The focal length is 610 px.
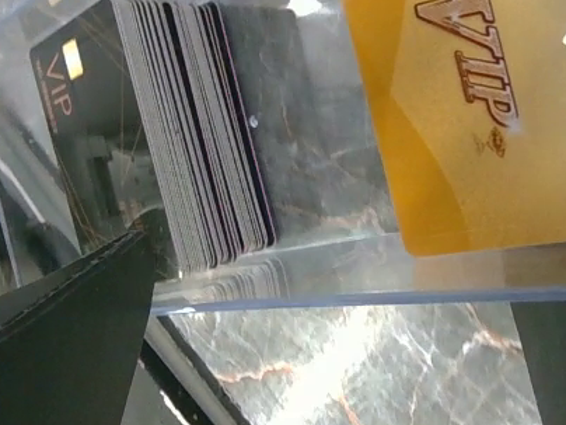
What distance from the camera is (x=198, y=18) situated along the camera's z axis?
196 mm

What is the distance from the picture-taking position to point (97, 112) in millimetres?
192

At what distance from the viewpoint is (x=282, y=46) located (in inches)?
7.57

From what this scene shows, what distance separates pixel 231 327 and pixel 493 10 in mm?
169

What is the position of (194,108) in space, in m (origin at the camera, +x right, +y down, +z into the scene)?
(-0.028, -0.033, 0.192)

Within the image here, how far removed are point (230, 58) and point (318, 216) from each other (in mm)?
62

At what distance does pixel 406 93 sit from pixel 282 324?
0.12m

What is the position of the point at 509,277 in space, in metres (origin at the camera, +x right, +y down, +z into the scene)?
(0.045, 0.013, 0.117)

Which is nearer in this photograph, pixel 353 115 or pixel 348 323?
pixel 353 115

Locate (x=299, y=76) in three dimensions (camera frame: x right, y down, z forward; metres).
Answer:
(0.005, -0.043, 0.190)

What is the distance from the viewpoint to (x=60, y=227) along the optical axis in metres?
0.32

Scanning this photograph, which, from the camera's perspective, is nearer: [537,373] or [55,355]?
[55,355]

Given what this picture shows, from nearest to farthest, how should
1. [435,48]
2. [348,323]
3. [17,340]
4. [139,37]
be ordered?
[17,340]
[435,48]
[139,37]
[348,323]

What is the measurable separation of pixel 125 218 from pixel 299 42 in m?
0.08

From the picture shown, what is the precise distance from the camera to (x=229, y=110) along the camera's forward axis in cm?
20.2

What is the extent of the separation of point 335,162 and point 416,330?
5.7 cm

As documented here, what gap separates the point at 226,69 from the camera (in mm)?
205

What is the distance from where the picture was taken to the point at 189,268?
189 millimetres

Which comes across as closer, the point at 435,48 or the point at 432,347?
the point at 435,48

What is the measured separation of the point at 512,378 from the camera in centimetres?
16.4

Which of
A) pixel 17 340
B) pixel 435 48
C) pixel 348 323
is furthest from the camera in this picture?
pixel 348 323

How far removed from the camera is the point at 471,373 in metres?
0.17
